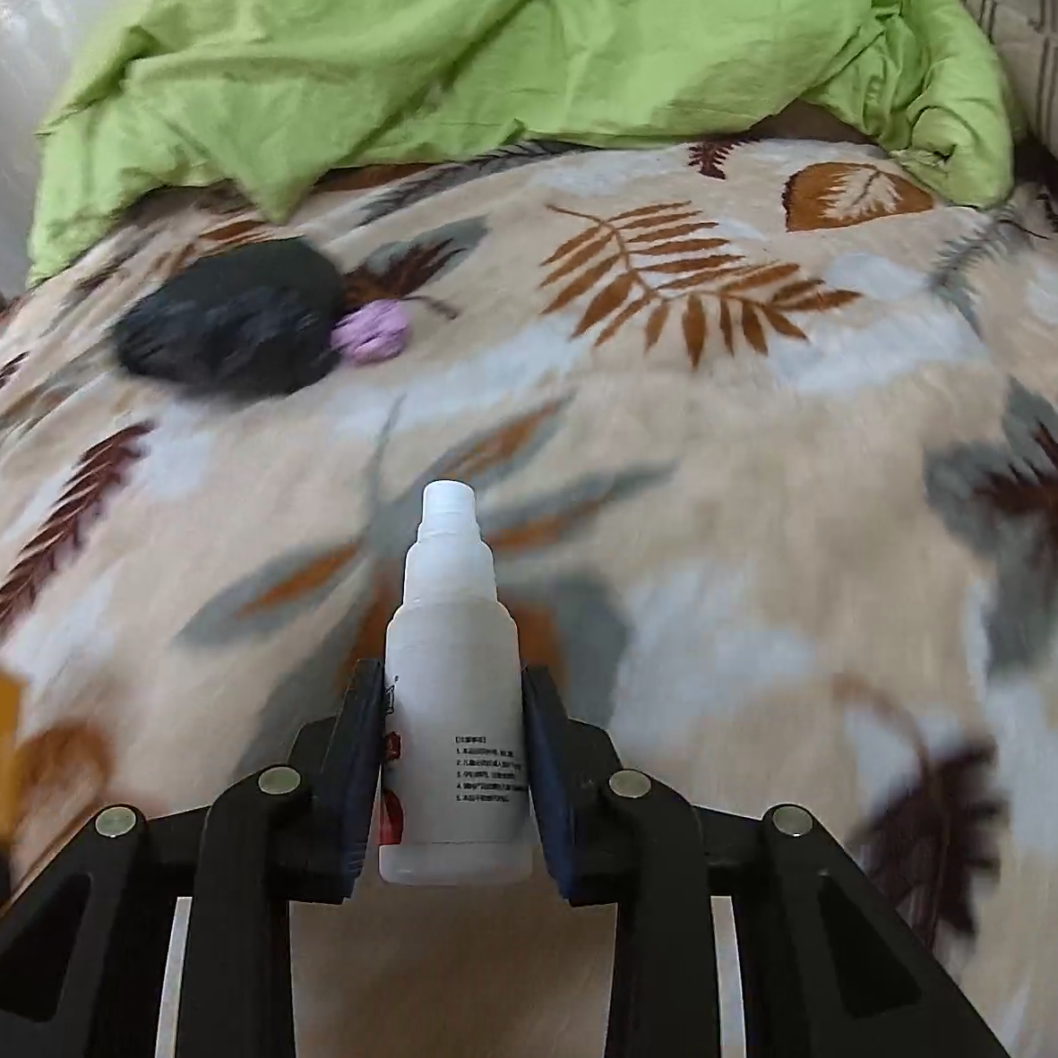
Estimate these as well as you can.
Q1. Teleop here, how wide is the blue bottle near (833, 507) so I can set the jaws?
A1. I can't see the blue bottle here.

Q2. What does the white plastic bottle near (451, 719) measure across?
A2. From the image, the width of the white plastic bottle near (451, 719) is estimated at 2.8 centimeters.

